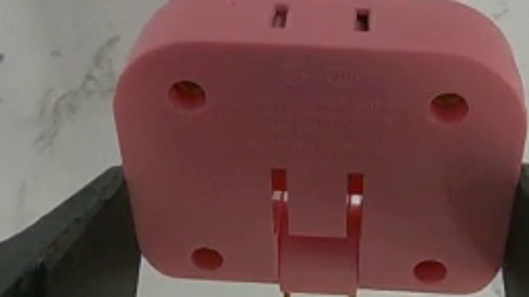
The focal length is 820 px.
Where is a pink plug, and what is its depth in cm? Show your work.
Location: (322, 142)
Edge pixels: (123, 157), (517, 172)
Size in the image = √((517 − 123)² + (172 − 157)²) = 394 px
Actual size ≈ 6.2 cm
Distance from the camera = focal length × actual size / size in the image = 820 × 6.2 / 394 = 12.9 cm
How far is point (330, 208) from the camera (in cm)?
13.3
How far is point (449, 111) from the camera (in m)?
0.124
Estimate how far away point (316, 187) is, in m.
0.131
